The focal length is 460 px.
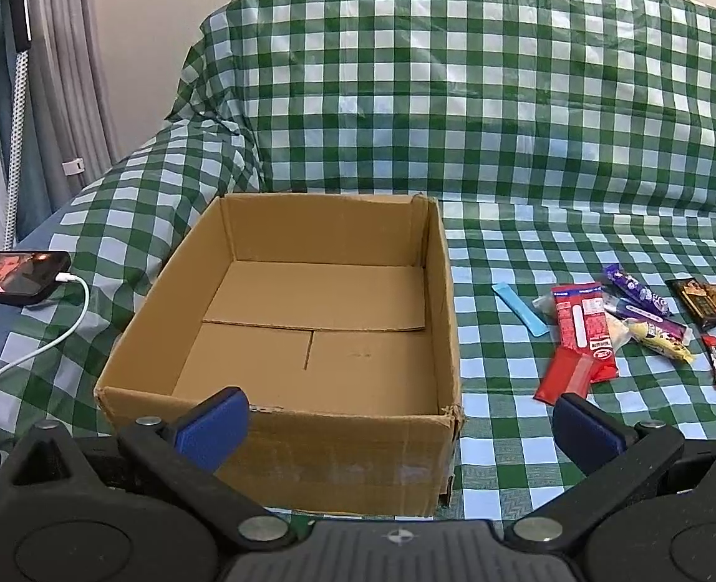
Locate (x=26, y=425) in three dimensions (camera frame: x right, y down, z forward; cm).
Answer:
(-28.9, 11.5, 31.5)

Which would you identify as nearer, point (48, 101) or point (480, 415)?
point (480, 415)

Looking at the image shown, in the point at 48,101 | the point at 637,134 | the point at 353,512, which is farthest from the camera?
the point at 48,101

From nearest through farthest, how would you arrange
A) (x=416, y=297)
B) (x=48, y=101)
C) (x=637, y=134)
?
(x=416, y=297) → (x=637, y=134) → (x=48, y=101)

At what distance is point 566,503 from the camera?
2.39 inches

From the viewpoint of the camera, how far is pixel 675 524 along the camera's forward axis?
48 millimetres

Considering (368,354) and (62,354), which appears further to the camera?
(368,354)

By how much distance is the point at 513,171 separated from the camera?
0.765m

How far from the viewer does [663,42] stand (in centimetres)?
61.9

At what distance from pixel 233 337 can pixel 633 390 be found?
0.461 metres

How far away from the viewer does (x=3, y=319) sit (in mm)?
350

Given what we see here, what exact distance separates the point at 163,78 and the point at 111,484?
1.138 meters

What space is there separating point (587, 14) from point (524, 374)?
2.062 feet

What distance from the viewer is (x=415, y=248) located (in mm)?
608

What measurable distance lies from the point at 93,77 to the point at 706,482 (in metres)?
1.273

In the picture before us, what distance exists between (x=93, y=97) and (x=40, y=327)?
86.6cm

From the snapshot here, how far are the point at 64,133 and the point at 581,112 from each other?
1024 mm

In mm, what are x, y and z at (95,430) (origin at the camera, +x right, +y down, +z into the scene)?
(-259, 135, 387)

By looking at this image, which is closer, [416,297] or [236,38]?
[416,297]

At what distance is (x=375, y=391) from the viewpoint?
1.490 feet

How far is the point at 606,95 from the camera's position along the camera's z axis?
0.676 m

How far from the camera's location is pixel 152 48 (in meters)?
0.934

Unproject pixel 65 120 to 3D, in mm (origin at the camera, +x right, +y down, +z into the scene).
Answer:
(-643, -359, 813)
